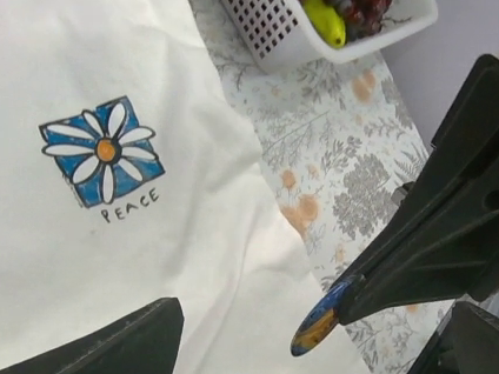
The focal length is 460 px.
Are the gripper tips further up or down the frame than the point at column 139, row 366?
up
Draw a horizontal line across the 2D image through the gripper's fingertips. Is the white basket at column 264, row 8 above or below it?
above
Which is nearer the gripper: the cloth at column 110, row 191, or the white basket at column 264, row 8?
the cloth
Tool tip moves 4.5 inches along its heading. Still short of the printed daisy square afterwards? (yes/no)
yes
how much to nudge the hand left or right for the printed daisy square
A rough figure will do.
left: 7 inches
